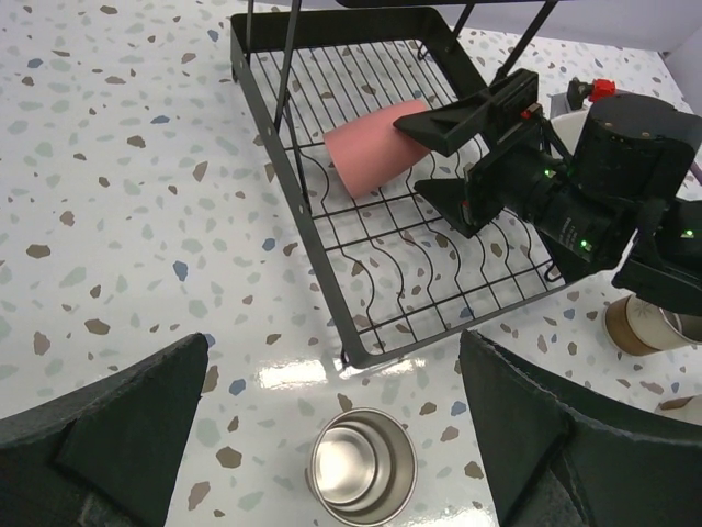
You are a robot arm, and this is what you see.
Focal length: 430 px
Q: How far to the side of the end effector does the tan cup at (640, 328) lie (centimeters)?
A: right by 31.4 cm
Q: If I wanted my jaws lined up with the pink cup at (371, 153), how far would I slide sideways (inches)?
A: right by 0.9 in
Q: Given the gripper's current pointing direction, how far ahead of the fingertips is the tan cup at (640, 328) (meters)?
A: 0.172 m
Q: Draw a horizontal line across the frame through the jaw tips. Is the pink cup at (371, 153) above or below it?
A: above
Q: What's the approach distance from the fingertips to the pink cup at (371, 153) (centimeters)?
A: 28.3 cm
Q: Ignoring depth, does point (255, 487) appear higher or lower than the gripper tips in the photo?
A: lower
